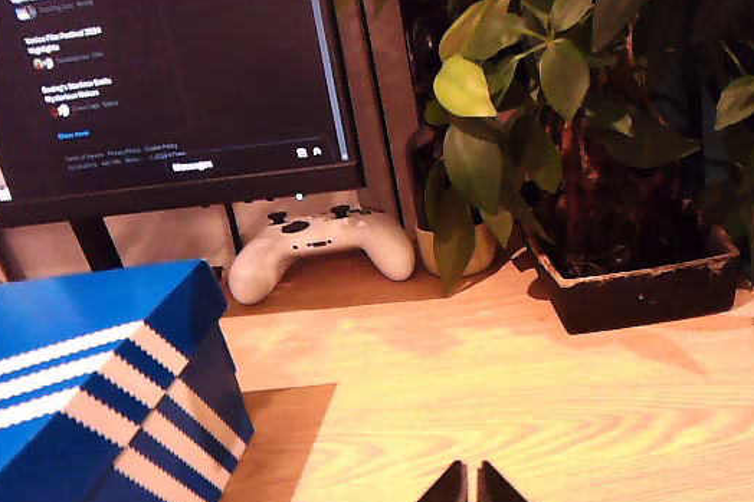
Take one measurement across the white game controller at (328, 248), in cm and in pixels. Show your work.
True size ≈ 14.9 cm
Endpoints: (232, 263), (406, 236)
Size in pixels = sqrt((406 - 232)^2 + (263 - 236)^2) = 176 px
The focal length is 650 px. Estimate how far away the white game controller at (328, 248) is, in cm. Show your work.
Depth = focal length * true size / size in pixels = 650 * 14.9 / 176 = 55.0 cm
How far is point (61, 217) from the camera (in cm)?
46.2
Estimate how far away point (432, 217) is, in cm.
49.7
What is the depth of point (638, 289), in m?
0.43
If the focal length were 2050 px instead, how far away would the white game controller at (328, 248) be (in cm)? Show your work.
Depth = focal length * true size / size in pixels = 2050 * 14.9 / 176 = 173.6 cm
